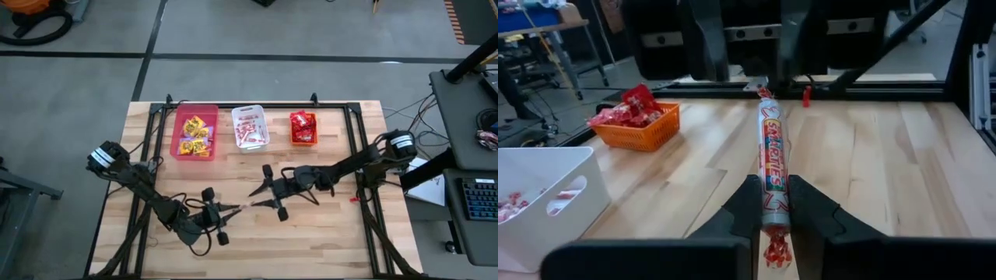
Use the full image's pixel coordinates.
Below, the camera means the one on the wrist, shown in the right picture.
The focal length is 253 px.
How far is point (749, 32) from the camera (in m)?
0.178
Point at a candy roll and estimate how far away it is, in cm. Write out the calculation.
Location: (771, 159)
Edge pixels: (760, 178), (787, 178)
Span in the image = 787 - 760 = 27 px
Actual span ≈ 1.1 cm
Distance = focal length * actual span / span in the image = 253 * 1.1 / 27 = 10.3 cm
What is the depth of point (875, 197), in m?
0.307
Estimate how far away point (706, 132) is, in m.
0.515
